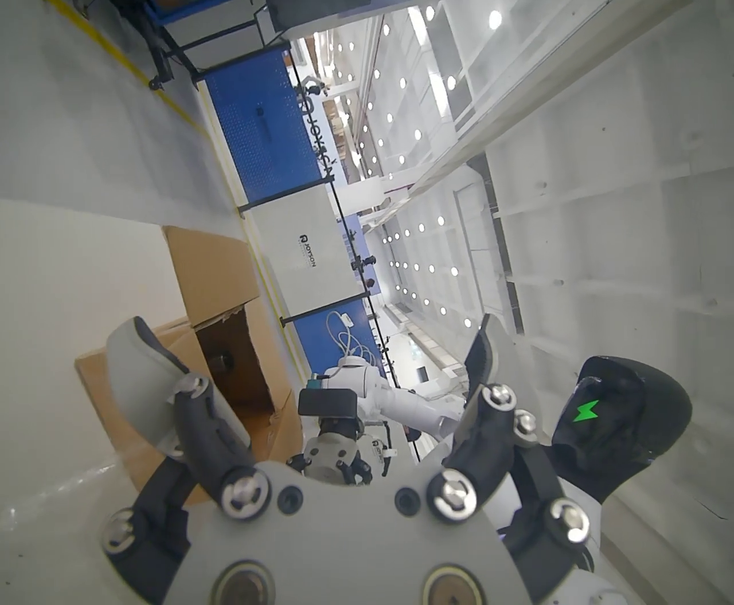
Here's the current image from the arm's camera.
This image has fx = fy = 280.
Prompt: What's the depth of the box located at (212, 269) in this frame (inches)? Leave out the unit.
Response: 15

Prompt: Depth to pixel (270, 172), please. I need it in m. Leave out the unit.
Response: 3.05

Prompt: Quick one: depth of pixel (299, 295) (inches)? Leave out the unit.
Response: 131

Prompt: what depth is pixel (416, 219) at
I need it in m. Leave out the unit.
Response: 7.14

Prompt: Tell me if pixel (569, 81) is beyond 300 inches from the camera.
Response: No

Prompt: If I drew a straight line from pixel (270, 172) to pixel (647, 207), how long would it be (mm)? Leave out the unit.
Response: 4422

